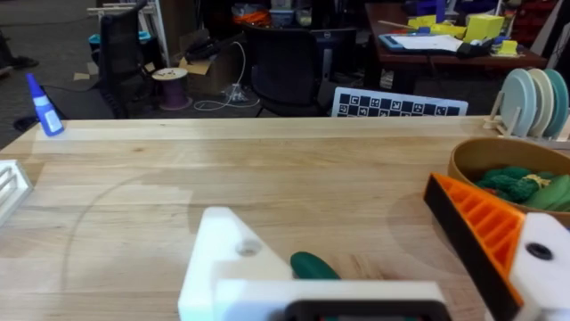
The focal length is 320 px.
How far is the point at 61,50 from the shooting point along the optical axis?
4.180 m

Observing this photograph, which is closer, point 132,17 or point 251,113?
point 132,17

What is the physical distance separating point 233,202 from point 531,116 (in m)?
0.493

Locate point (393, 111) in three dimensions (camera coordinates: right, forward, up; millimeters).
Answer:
(547, 1605, 256)

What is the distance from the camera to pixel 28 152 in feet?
1.864

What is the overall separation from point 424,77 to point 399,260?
4.503 feet

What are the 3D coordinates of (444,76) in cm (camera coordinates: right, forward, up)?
(73.4, 146.6, 39.5)

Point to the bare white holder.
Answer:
(226, 250)

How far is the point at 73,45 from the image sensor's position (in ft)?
14.369

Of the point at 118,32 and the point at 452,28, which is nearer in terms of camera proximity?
the point at 118,32

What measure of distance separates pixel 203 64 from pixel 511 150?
9.585 ft

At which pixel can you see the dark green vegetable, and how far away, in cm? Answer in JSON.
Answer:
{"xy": [313, 266], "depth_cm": 32.4}

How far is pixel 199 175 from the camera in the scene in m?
0.507

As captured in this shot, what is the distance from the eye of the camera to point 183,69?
2902 millimetres

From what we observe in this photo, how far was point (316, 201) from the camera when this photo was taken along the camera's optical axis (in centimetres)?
45.2

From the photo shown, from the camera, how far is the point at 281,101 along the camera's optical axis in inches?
71.51

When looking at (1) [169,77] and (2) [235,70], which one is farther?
(2) [235,70]

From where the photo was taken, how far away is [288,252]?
14.87 inches

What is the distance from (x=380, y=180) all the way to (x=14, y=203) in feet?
1.713
